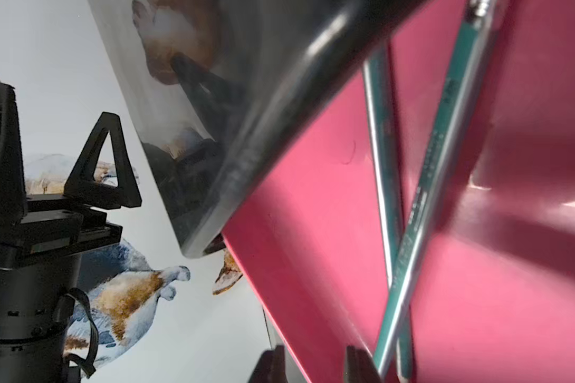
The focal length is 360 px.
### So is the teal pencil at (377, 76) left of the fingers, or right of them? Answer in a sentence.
Relative to the gripper, the teal pencil at (377, 76) is on the right.

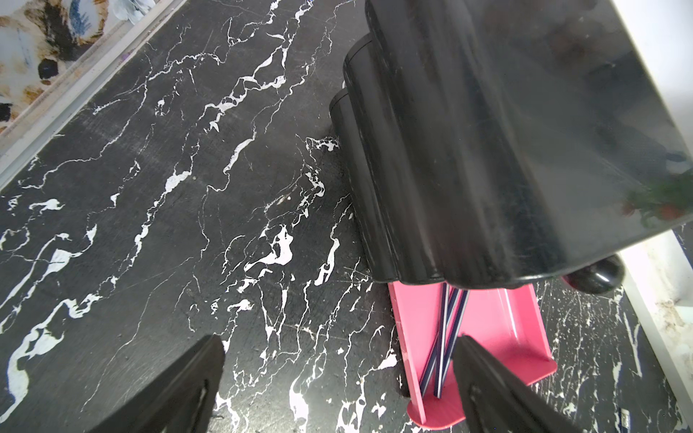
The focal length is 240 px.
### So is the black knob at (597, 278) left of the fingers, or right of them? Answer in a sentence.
Relative to the gripper, the black knob at (597, 278) is on the right.

